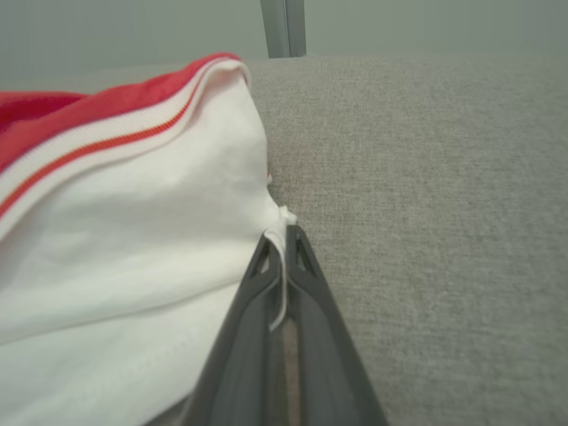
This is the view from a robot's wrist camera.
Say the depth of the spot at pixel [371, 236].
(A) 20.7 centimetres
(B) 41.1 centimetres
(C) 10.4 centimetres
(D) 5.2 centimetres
C
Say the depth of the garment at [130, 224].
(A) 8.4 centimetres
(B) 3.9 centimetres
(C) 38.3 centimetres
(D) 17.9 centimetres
A
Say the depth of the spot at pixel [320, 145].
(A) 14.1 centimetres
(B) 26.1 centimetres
A
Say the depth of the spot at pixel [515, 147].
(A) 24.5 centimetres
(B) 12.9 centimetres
B
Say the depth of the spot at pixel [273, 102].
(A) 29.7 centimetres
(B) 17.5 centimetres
B
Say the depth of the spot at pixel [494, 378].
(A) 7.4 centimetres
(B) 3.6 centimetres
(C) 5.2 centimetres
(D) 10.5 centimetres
A
